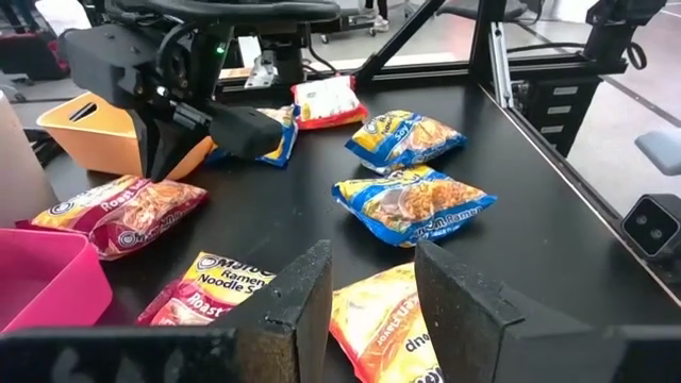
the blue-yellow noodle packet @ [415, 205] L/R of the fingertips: right
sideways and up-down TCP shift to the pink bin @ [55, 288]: left: 0.226 metres; down: 0.098 metres
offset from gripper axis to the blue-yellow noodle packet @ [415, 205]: right: 0.061 metres; down: 0.072 metres
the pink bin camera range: 0.255 metres
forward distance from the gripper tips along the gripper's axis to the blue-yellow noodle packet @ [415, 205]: 0.223 metres
